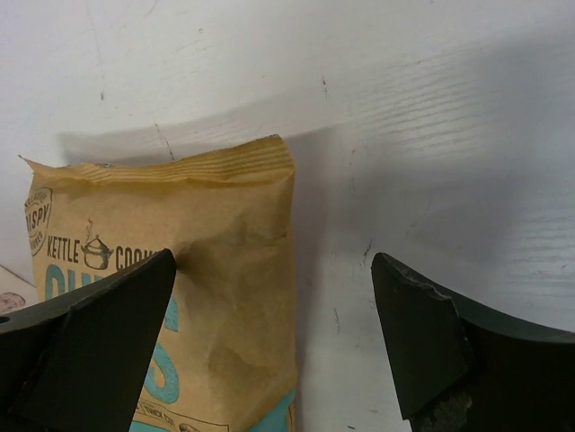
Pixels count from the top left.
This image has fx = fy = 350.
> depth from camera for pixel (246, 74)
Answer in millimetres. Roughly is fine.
171
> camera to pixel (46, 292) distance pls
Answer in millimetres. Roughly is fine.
210
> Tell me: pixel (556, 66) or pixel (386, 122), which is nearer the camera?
pixel (556, 66)
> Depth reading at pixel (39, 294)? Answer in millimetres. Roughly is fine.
214
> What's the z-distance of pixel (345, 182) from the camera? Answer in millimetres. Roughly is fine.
162
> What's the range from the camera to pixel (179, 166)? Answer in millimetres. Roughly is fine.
162
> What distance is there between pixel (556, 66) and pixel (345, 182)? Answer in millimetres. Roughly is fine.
85
